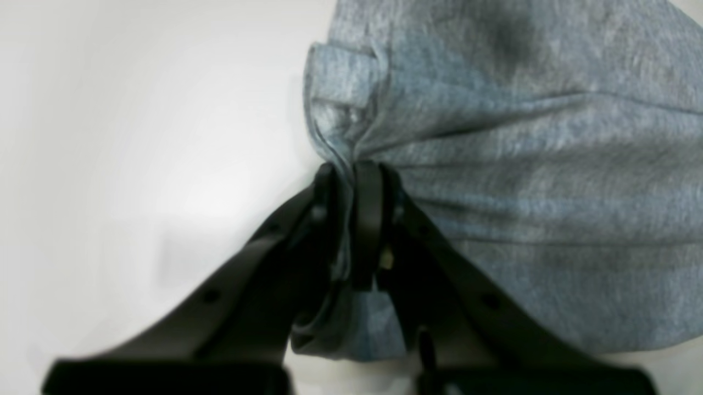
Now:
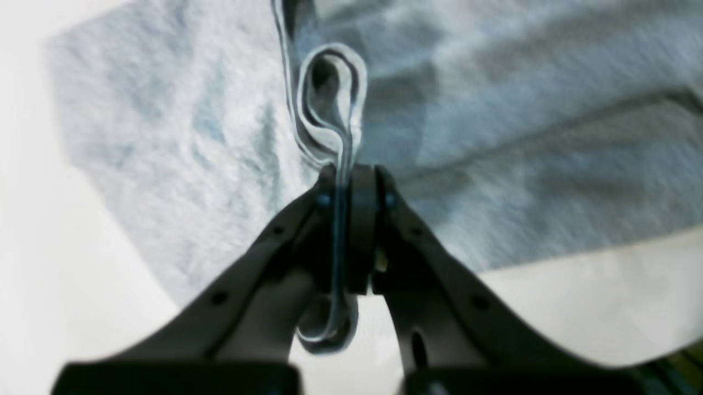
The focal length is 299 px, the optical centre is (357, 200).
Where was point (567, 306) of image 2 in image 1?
out of view
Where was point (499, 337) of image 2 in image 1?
on the gripper
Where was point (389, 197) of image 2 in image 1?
on the gripper
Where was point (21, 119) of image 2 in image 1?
out of view
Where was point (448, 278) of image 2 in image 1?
on the gripper
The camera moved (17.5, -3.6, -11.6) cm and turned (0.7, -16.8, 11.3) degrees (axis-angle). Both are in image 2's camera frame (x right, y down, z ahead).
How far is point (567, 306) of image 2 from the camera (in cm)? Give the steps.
Match in image 1: out of view, so can't triangulate
Estimated depth ~ 16.7 cm
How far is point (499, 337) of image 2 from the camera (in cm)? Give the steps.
Match in image 1: it moves with the camera, so can't triangulate
Estimated depth ~ 5.5 cm
